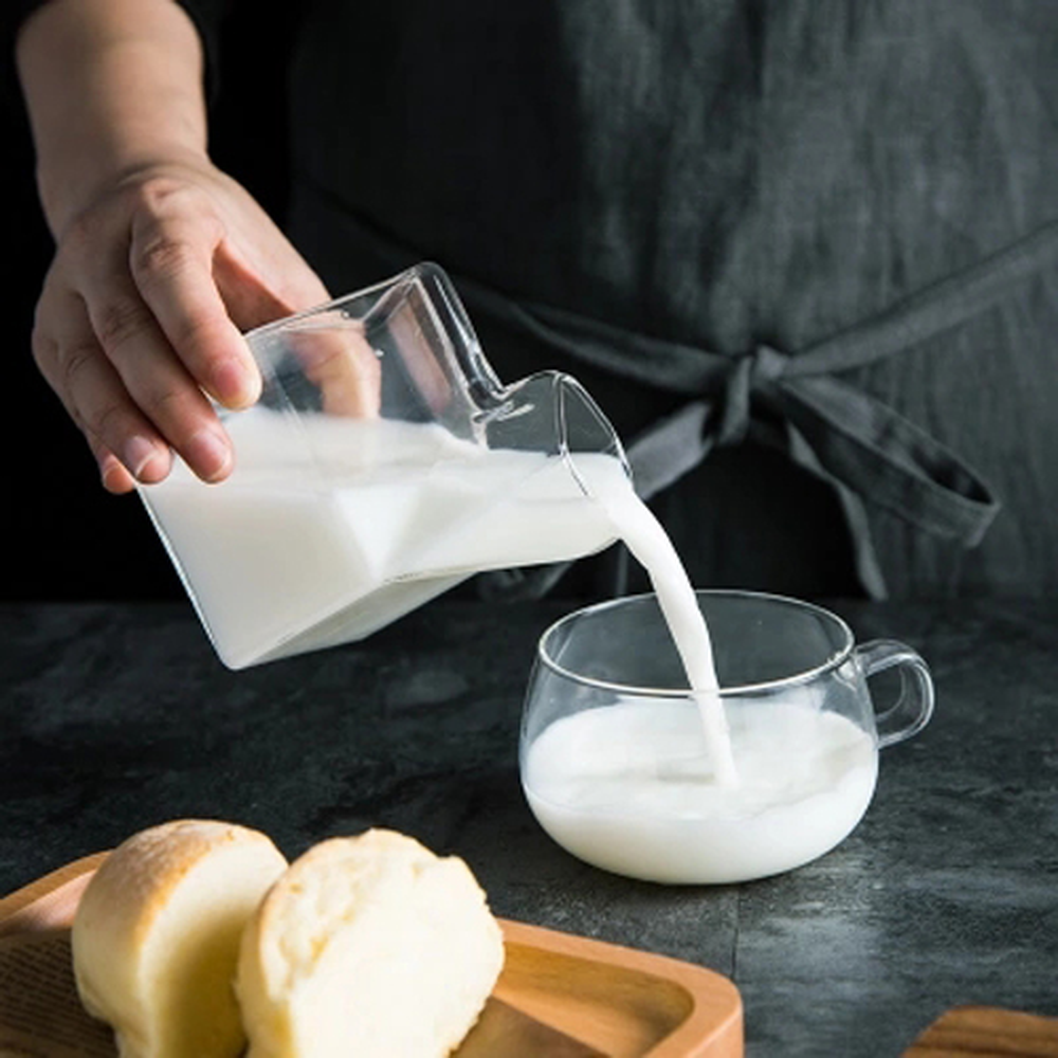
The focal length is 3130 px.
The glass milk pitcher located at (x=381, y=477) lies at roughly 87.4 cm from the camera.
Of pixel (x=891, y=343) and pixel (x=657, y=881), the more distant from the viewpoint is pixel (x=891, y=343).
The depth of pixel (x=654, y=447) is 112.0 cm.
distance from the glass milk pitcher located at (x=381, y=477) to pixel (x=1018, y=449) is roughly 35.2 cm
